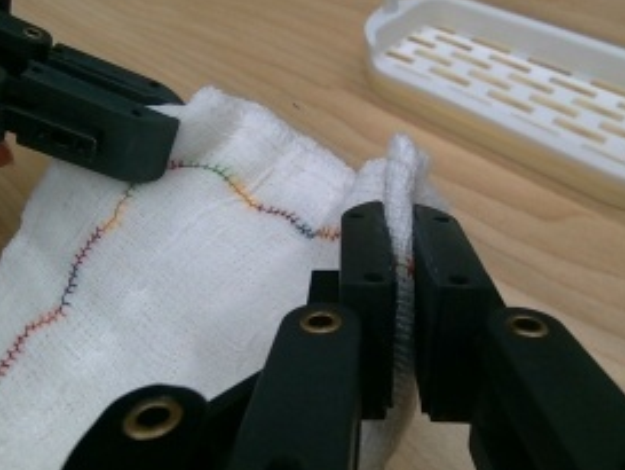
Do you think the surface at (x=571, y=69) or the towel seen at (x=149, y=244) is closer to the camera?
towel seen at (x=149, y=244)
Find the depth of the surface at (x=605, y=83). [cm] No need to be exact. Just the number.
21
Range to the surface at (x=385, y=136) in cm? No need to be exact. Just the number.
22
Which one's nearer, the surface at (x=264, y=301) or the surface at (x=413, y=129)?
surface at (x=264, y=301)
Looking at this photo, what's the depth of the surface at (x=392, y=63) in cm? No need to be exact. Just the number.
23
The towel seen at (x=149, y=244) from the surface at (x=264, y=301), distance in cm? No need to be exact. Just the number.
4
